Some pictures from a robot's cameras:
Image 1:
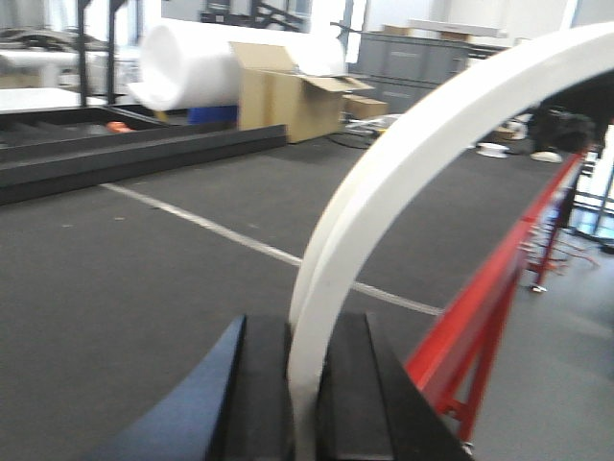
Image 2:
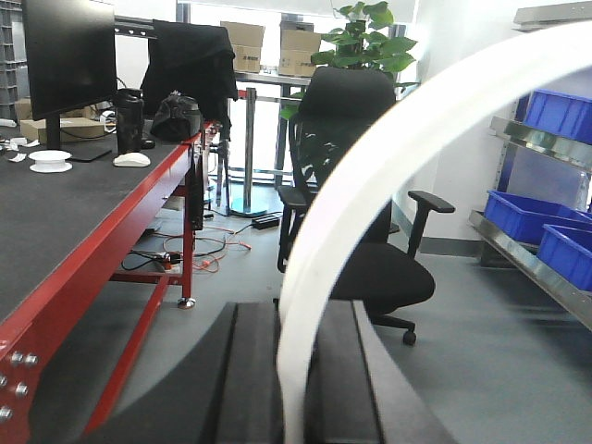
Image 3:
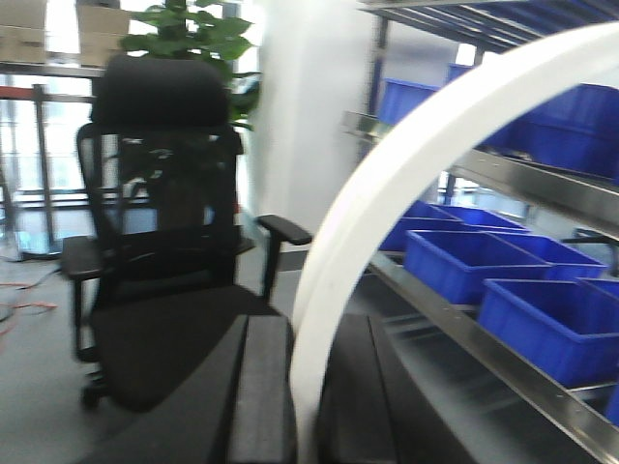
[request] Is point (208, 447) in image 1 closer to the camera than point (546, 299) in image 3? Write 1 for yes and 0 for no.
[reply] 1
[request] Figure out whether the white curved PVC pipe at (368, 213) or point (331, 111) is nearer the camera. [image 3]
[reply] The white curved PVC pipe at (368, 213).
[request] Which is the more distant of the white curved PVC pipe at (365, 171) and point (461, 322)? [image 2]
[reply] Point (461, 322).
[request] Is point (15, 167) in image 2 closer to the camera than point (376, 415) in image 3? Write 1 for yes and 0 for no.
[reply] 0
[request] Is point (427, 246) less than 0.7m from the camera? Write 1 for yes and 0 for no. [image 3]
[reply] 0
